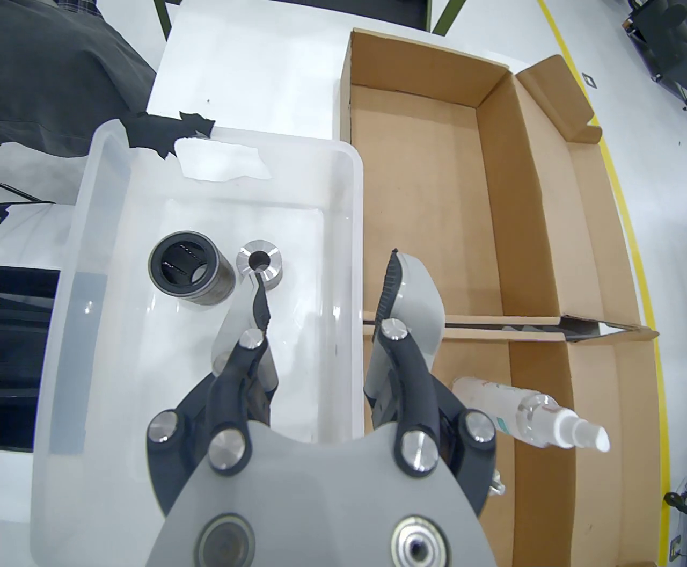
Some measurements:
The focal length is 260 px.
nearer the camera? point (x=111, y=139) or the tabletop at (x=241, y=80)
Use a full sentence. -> Comparing point (x=111, y=139) and the tabletop at (x=241, y=80), the smaller distance from the camera belongs to point (x=111, y=139).
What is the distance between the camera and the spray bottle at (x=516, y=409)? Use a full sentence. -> The spray bottle at (x=516, y=409) has a depth from the camera of 189 mm.
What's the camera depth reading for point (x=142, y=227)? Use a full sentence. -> In this image, the depth of point (x=142, y=227) is roughly 255 mm.
